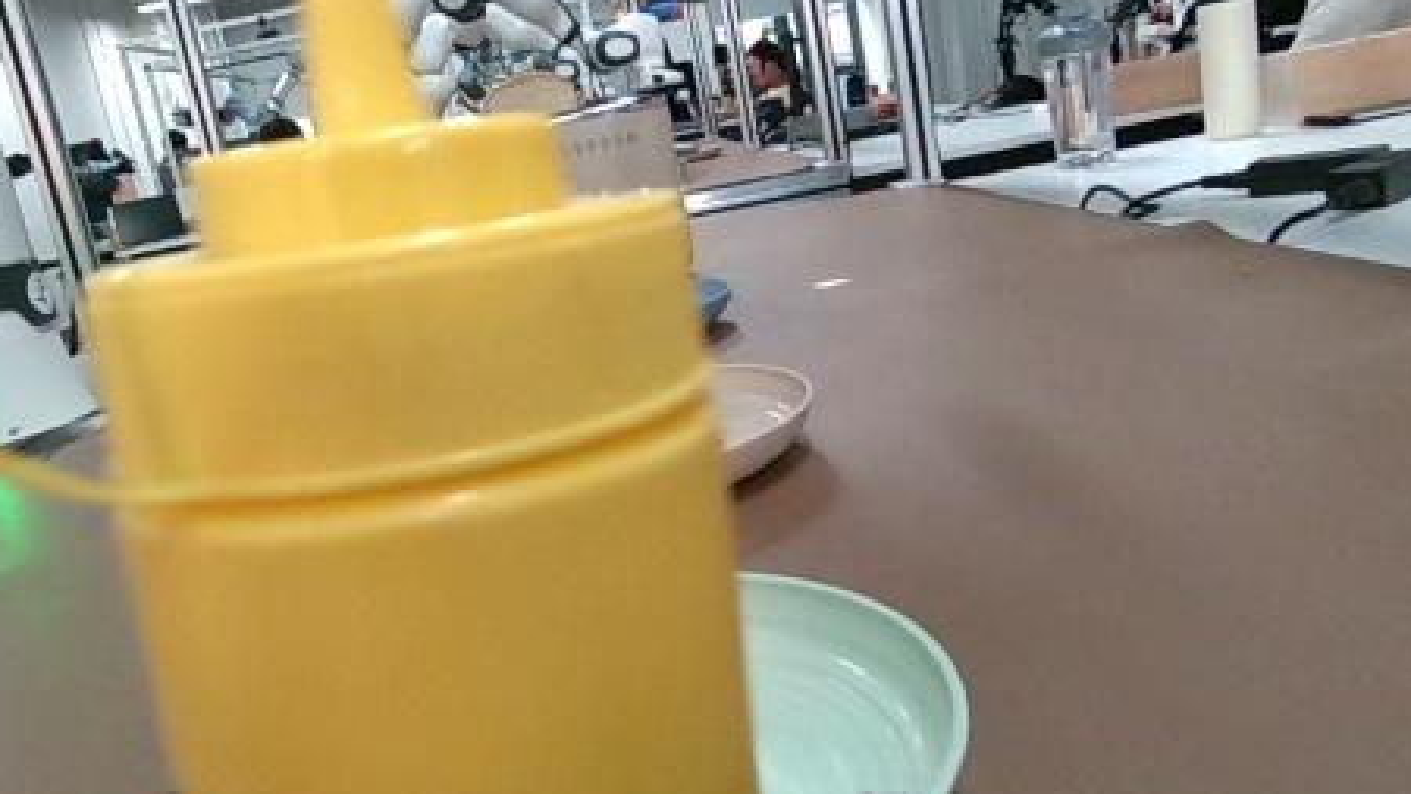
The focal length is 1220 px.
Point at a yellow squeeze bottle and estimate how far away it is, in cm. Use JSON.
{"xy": [443, 607], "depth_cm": 10.0}
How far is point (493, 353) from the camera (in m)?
0.099
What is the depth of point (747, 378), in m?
0.657
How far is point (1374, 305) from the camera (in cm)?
63.4
